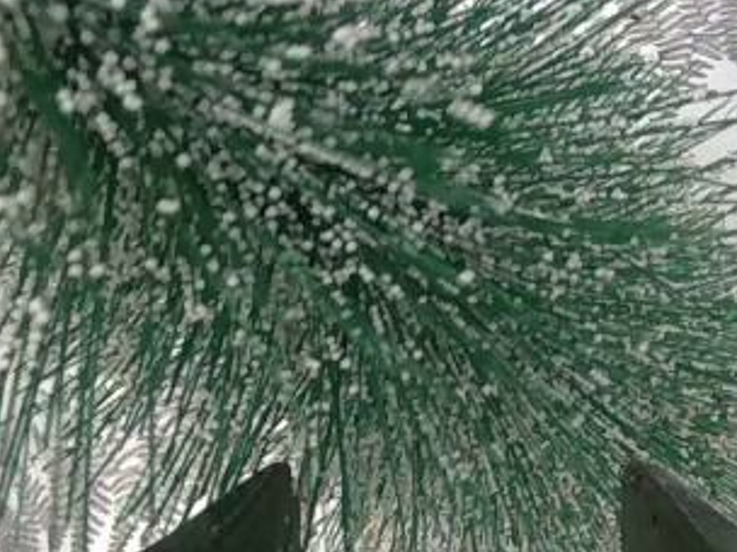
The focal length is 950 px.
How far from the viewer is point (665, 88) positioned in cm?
40.0

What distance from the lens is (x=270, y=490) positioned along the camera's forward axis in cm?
13.3

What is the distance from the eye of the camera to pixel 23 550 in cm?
44.8

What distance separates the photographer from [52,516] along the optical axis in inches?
17.66

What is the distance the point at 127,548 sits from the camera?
42.6 centimetres

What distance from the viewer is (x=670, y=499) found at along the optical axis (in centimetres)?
11.8

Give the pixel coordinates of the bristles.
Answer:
(236,144)
